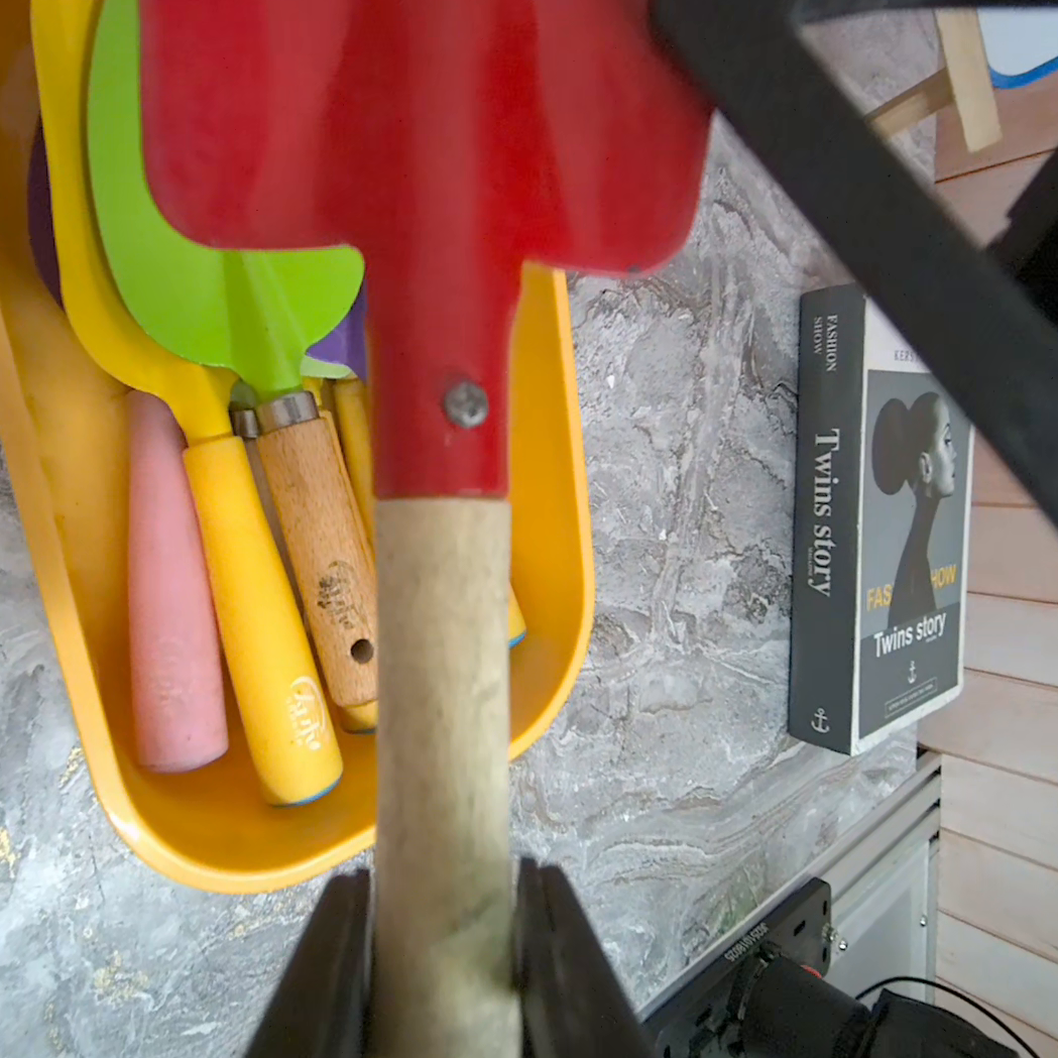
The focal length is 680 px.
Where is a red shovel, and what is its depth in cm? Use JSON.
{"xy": [416, 91], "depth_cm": 6.3}
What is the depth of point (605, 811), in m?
0.35
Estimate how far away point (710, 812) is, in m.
0.40
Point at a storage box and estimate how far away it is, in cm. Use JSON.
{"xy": [879, 424], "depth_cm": 41.1}
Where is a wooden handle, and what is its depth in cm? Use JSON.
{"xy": [443, 1037], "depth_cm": 6.7}
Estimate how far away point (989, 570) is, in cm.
56.6
